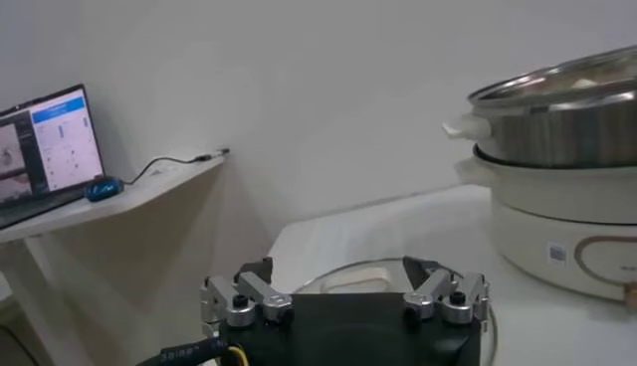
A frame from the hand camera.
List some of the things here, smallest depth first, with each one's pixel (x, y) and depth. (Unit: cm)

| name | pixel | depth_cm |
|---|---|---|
| stainless steel steamer pot | [582, 112] | 27.6 |
| white electric cooker | [555, 149] | 30.4 |
| blue computer mouse | [102, 188] | 57.7 |
| laptop | [49, 151] | 82.2 |

